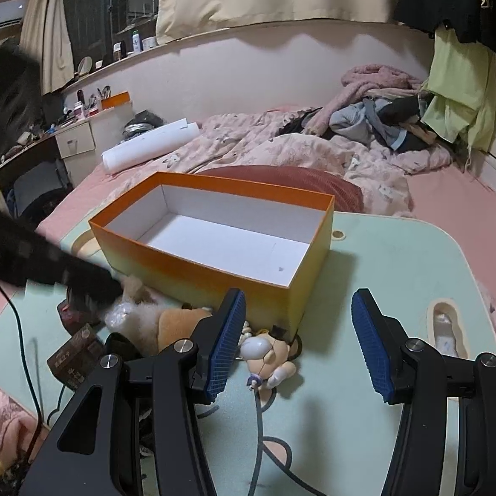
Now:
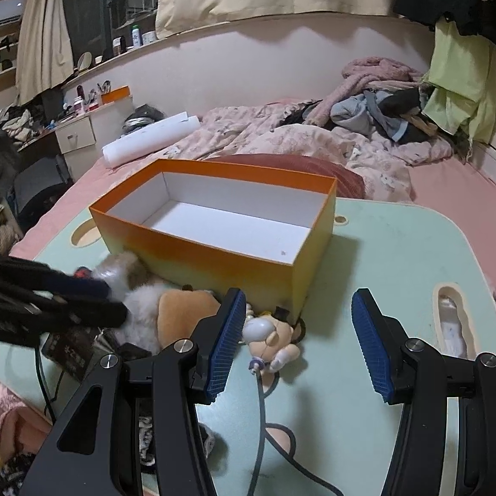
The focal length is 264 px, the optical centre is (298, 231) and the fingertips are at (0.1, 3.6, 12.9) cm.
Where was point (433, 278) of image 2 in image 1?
[428, 294]
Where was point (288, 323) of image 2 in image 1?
[285, 341]
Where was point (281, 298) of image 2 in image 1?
[278, 317]
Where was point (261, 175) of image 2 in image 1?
[259, 191]
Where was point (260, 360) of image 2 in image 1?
[258, 377]
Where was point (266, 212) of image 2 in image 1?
[265, 227]
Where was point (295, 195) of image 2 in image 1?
[294, 211]
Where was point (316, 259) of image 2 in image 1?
[313, 275]
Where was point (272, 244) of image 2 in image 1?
[270, 261]
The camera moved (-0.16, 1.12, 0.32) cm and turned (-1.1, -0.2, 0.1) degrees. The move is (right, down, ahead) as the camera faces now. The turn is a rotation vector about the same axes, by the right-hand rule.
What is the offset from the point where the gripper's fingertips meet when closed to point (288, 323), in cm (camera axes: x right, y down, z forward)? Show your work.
In image 1: (285, 341)
Lens distortion: too large to triangulate
Depth ≈ 18.3 cm
Right of the camera ≈ -0.7 cm
Down from the camera ≈ 6.7 cm
From the fingertips = (right, down, depth) - fingertips = (-0.7, 6.7, 18.3) - (0.1, 3.6, 12.9) = (-0.8, 3.1, 5.4) cm
If I closed now, would that point be between the fingertips? no
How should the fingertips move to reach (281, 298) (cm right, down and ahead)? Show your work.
In image 1: (278, 317)
Lens distortion: too large to triangulate
Depth ≈ 17.6 cm
Right of the camera = (x - centre x) * depth / focal length = (281 - 298) * 17.6 / 264 = -1.1 cm
Down from the camera = (y - centre y) * depth / focal length = (298 - 231) * 17.6 / 264 = 4.5 cm
From the fingertips = (right, down, depth) - fingertips = (-1.1, 4.5, 17.6) - (0.1, 3.6, 12.9) = (-1.2, 0.9, 4.7) cm
If I closed now, would that point be between the fingertips? no
